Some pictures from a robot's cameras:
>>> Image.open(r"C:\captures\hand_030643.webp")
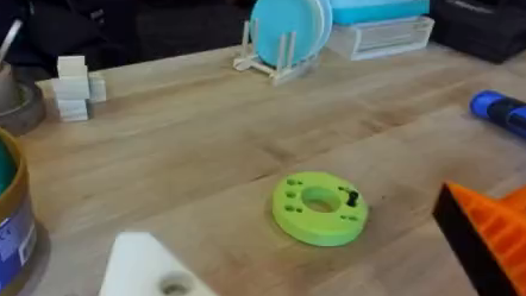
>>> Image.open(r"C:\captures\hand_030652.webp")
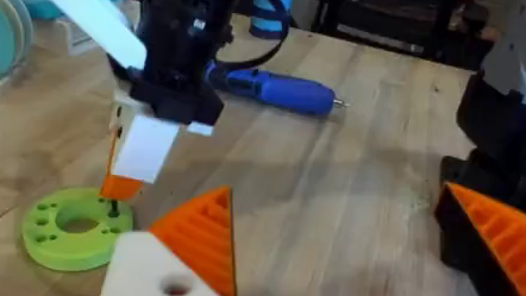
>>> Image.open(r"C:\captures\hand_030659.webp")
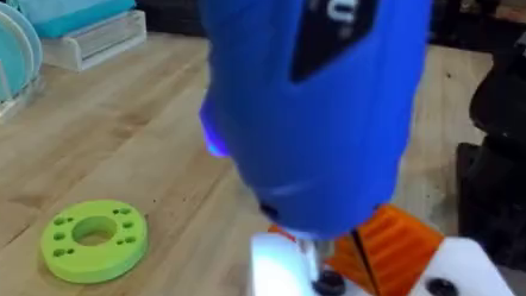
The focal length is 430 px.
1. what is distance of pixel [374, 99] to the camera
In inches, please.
It's roughly 4.3 inches from the lens.
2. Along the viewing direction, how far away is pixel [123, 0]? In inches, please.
Close to 30.7 inches.
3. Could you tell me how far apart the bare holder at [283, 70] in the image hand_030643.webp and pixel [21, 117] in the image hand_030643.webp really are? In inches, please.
Best guess: 14.3 inches.
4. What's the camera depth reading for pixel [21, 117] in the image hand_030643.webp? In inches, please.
Maybe 18.8 inches.
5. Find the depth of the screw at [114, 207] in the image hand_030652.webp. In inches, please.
Estimated at 14.8 inches.
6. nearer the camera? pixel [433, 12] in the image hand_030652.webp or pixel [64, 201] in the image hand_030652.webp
I'd say pixel [64, 201] in the image hand_030652.webp.
